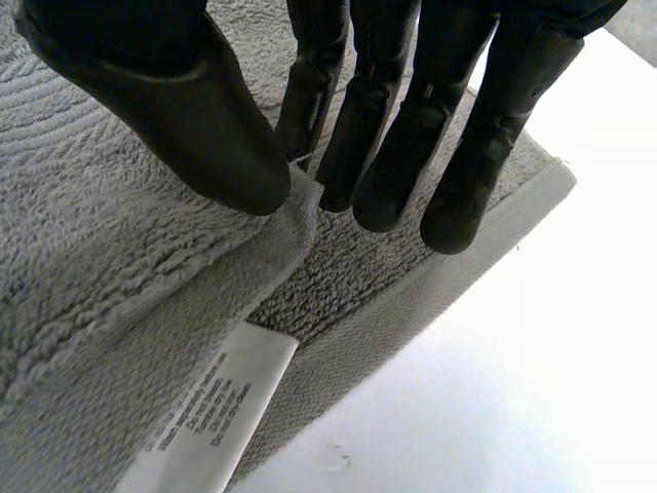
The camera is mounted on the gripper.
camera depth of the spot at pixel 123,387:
10.0 centimetres
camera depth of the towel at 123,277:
10.9 centimetres
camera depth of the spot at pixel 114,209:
12.0 centimetres
